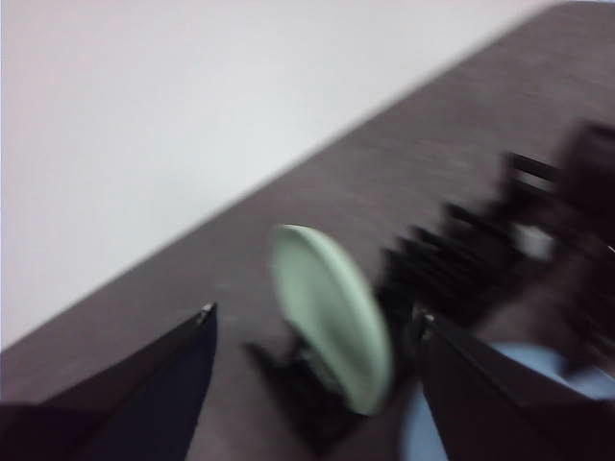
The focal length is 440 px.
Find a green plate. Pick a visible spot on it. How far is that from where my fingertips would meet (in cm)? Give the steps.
Where the fingertips would meet: at (314, 319), depth ~ 13.3 cm
Green plate: at (332, 318), depth ~ 46.3 cm
Forward = object depth - fingertip depth = 46.3 - 13.3 = 33.0 cm
Right of the fingertips ~ 1.8 cm
Down from the fingertips ~ 6.6 cm
Straight-line distance = sqrt(forward**2 + right**2 + down**2) = sqrt(33.0**2 + 1.8**2 + 6.6**2) = 33.7 cm
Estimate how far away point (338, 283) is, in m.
0.360
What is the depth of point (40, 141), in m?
0.636
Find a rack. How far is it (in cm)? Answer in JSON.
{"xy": [461, 260], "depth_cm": 46.0}
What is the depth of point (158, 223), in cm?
77.7
